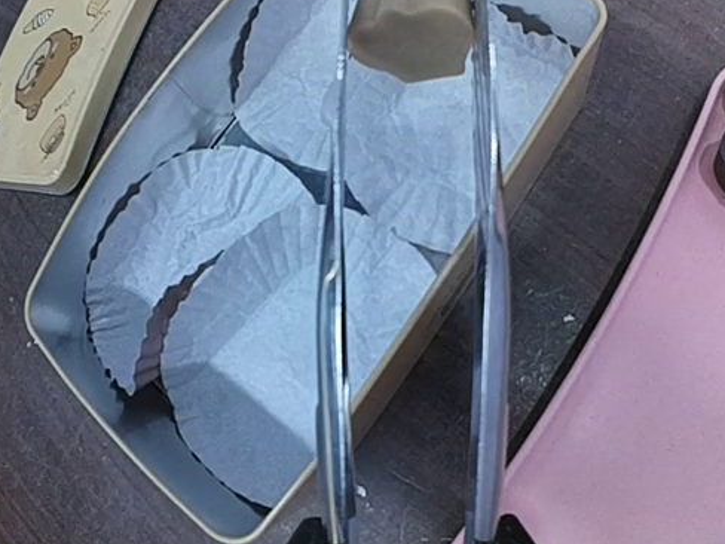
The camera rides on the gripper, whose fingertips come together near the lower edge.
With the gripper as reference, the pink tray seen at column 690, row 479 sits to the right.
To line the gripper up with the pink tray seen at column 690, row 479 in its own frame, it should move 0.094m to the right and 0.033m down.
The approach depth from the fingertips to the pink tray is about 0.037m.
